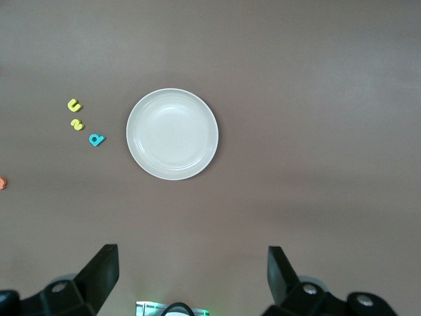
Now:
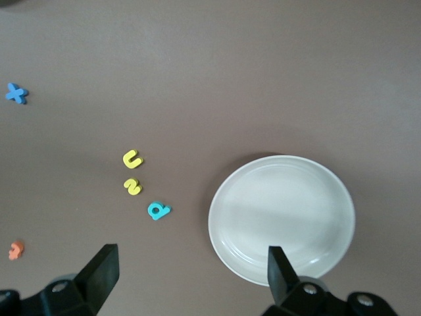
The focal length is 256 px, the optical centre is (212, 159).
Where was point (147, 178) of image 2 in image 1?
[86, 117]
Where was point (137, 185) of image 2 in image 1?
[80, 123]
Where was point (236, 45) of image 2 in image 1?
[128, 23]
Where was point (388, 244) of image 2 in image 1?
[246, 143]
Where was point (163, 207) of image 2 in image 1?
[99, 136]
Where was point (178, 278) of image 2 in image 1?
[116, 186]
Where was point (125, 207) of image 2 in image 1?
[74, 140]
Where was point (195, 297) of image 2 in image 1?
[130, 200]
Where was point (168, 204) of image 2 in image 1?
[102, 134]
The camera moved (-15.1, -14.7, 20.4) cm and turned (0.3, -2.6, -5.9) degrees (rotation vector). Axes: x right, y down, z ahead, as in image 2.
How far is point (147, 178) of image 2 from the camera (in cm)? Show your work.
Match in image 1: (86, 117)
Lens distortion: small
Corrected for the turn = (86, 117) rotated by (-0.3, 2.6, 5.9) degrees = (105, 107)
Disparity in y = 107 - 178 = -71 px
Pixels from centre = 107 - 159 = -52 px
Depth = (focal length × move down - pixels from centre × move ahead) / disparity = (256 × (-14.7) - (-52) × 20.4) / (-71) = (-3763.2 - (-1060.8)) / (-71) = -2702.4 / (-71) = 38.1 cm
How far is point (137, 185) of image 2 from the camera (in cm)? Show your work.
Match in image 1: (80, 123)
Lens distortion: small
Corrected for the turn = (80, 123) rotated by (-0.3, 2.6, 5.9) degrees = (99, 113)
Disparity in y = 113 - 185 = -72 px
Pixels from centre = 113 - 159 = -46 px
Depth = (focal length × move down - pixels from centre × move ahead) / disparity = (256 × (-14.7) - (-46) × 20.4) / (-72) = (-3763.2 - (-938.4)) / (-72) = -2824.8 / (-72) = 39.2 cm
